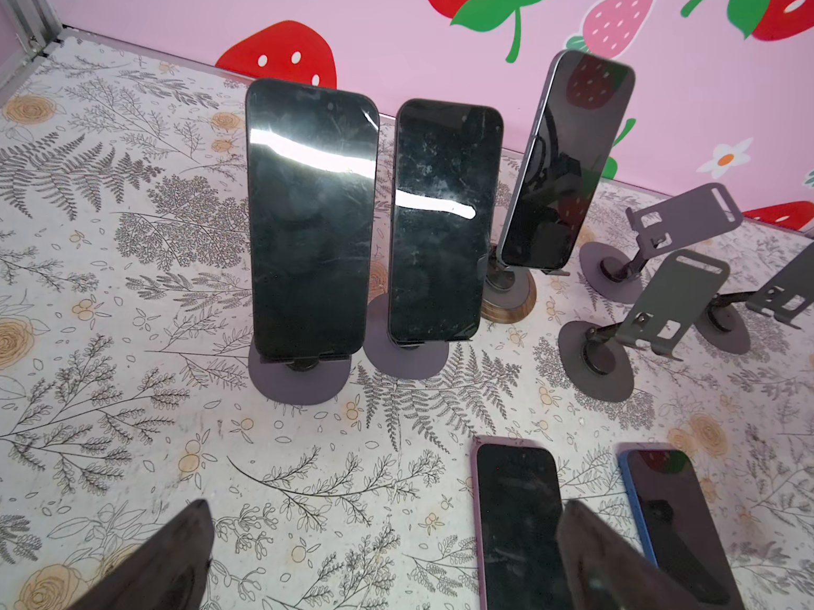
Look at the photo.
the slim phone at (313, 129) width across: 70 millimetres.
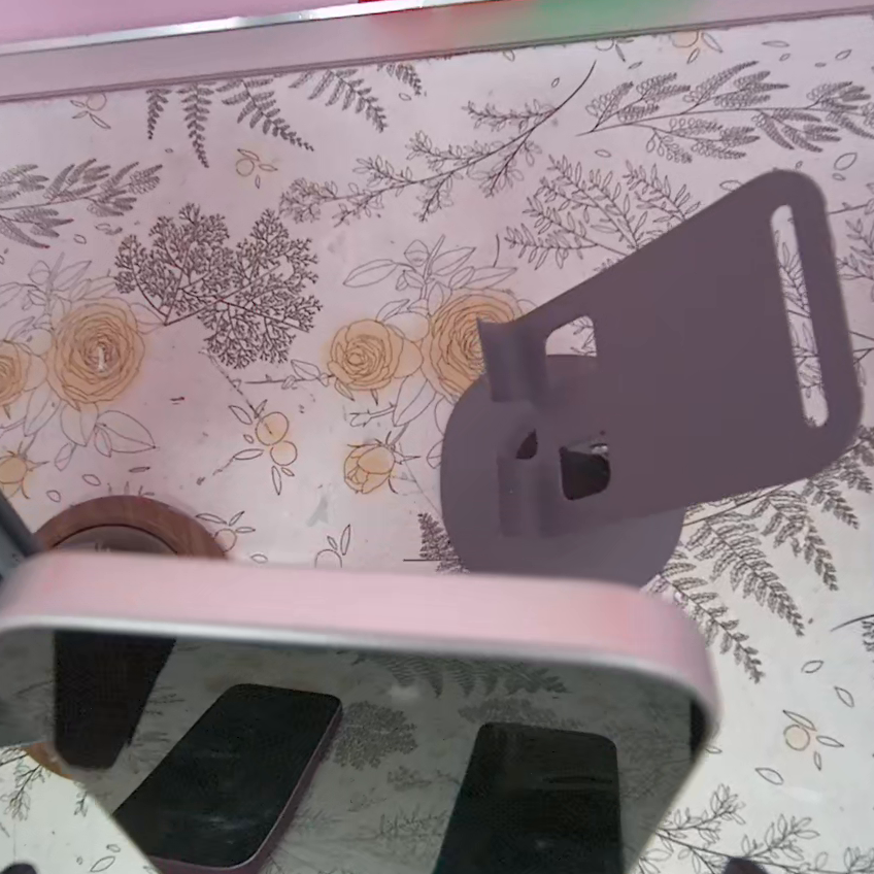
the grey phone stand at (587, 446) width across: 60 millimetres.
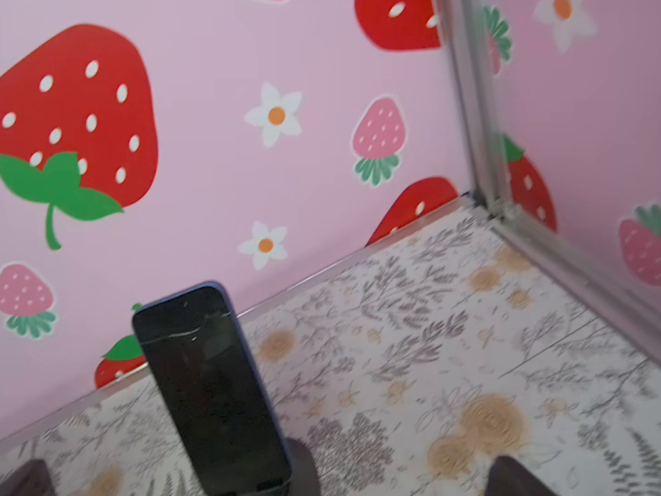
the phone at (187, 331) width across: 69 millimetres.
